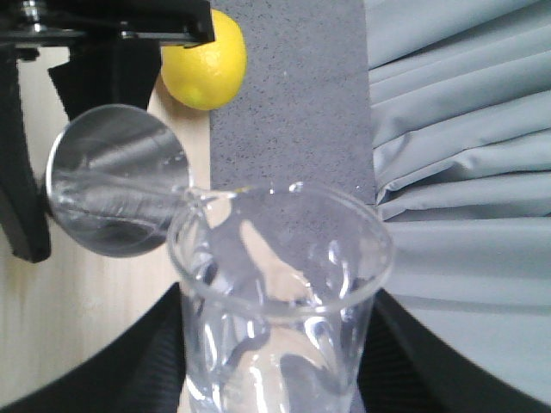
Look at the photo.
(1) Does the jigger near column 116, row 190 fit in 3 cm of space side to side?
Solution: No.
